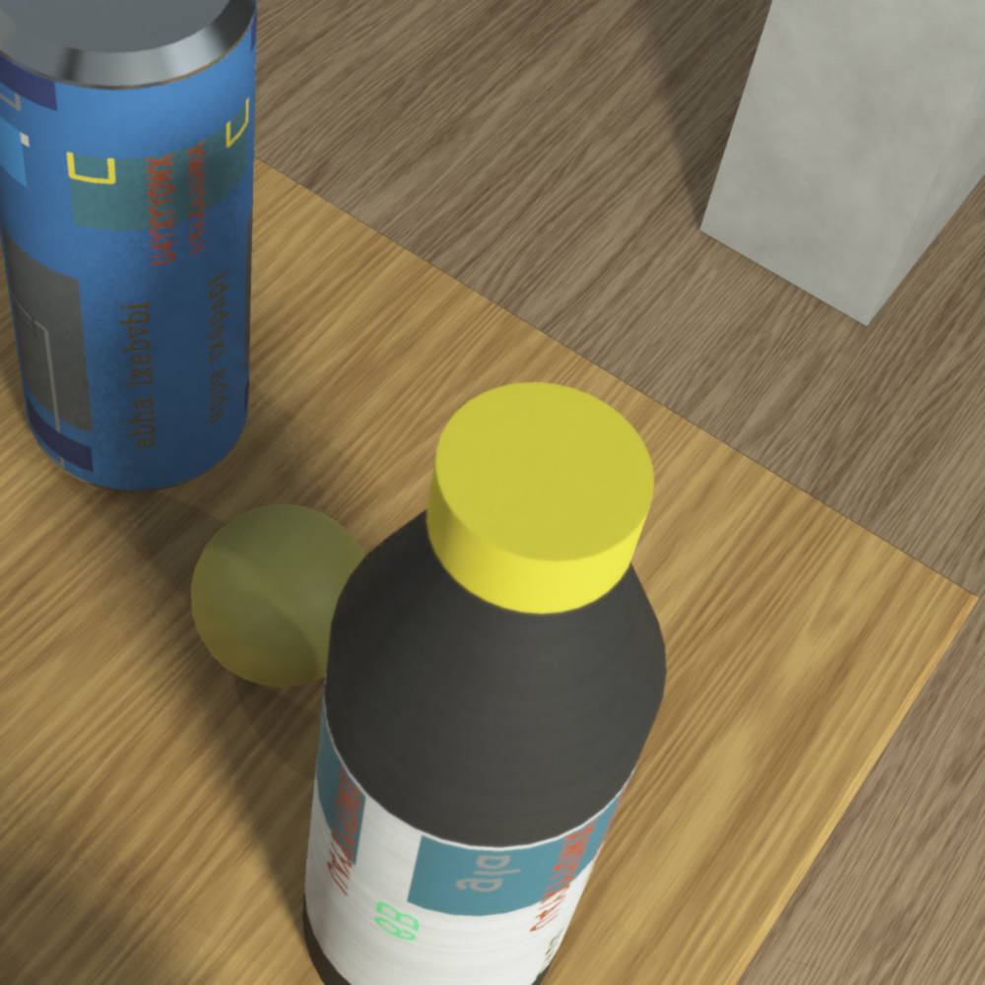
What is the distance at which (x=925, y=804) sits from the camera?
1267 mm

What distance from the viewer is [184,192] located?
341mm

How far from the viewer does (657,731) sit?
0.401 m

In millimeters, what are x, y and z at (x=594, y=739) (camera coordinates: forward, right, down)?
(263, 15, 37)

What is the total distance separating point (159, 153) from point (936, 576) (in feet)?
0.718

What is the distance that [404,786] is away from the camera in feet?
0.879

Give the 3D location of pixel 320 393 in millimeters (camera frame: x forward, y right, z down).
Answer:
(444, -43, -25)

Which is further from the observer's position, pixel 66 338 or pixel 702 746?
pixel 702 746

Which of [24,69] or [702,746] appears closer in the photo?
[24,69]

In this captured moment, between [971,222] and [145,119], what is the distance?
1.406m

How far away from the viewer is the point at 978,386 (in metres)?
1.506

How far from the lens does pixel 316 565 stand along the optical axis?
1.211 feet

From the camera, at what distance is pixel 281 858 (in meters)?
0.372

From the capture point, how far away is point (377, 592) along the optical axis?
0.265 metres

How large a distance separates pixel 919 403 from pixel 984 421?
0.056 m

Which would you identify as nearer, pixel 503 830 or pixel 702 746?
pixel 503 830

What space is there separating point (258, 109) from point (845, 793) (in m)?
1.294
